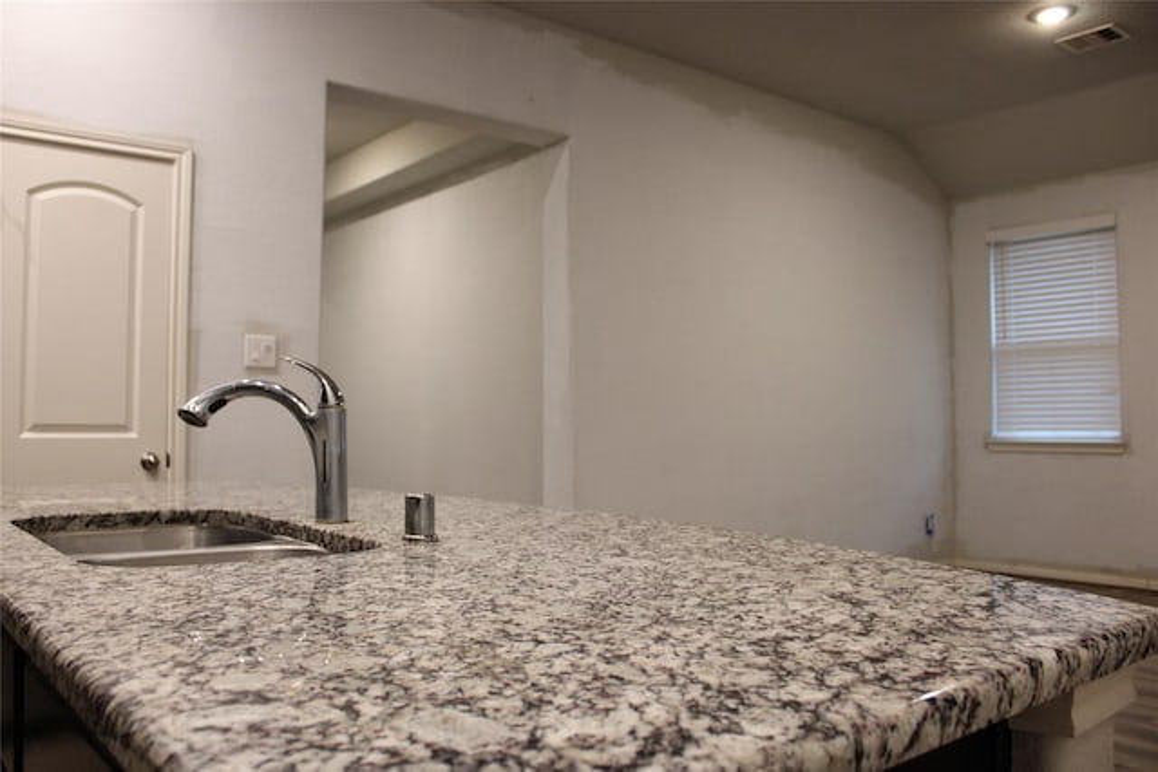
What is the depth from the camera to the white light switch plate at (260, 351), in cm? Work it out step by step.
Opposite edges: (260, 333), (260, 369)
Actual size across the view ≈ 12.1 cm
Size in pixels = 369 - 333 = 36 px
Focal length ≈ 930 px
Depth = focal length · actual size / size in pixels = 930 · 12.1 / 36 = 312.6 cm
